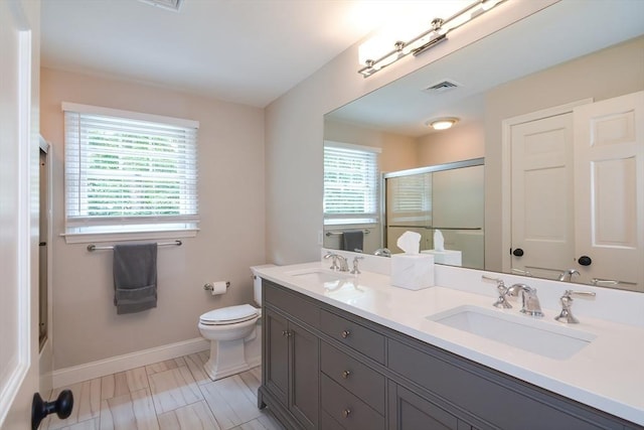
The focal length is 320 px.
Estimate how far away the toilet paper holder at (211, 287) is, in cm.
292.4
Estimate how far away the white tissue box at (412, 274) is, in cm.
153.8
